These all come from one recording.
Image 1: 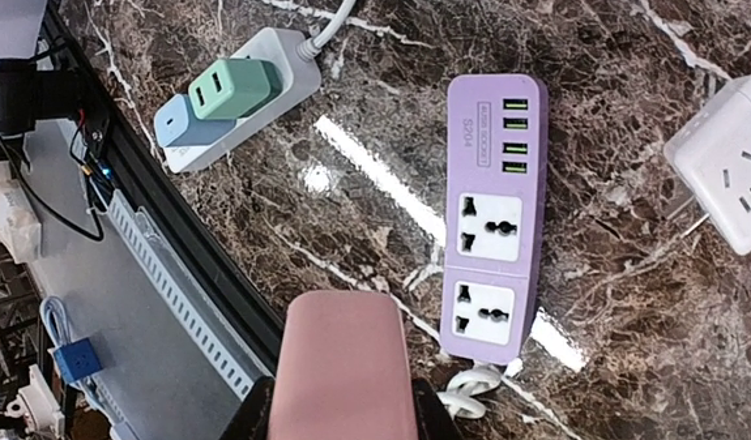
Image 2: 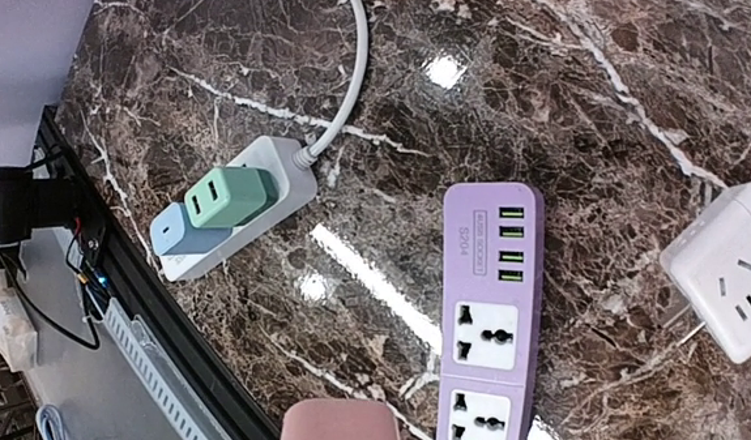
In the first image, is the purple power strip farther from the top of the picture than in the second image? no
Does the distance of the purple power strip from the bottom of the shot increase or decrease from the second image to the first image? increase
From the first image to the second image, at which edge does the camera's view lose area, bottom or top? bottom
